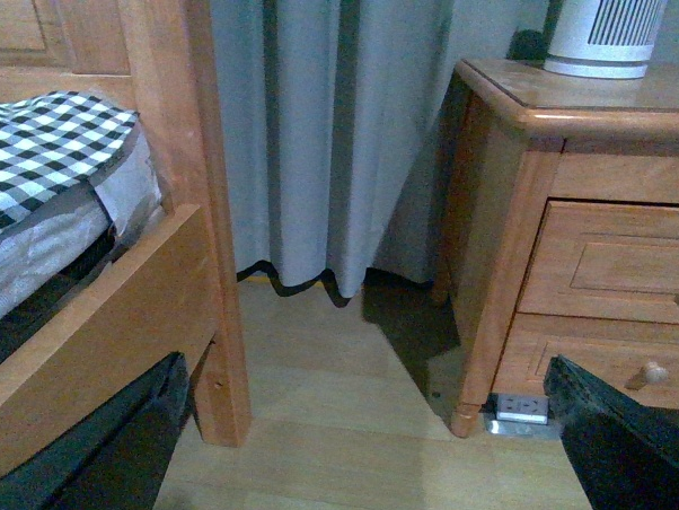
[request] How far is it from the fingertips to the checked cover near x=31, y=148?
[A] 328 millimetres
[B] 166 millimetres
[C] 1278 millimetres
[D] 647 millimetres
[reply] A
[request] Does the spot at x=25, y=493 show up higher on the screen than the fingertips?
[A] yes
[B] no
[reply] B
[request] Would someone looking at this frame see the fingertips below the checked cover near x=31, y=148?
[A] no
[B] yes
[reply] B
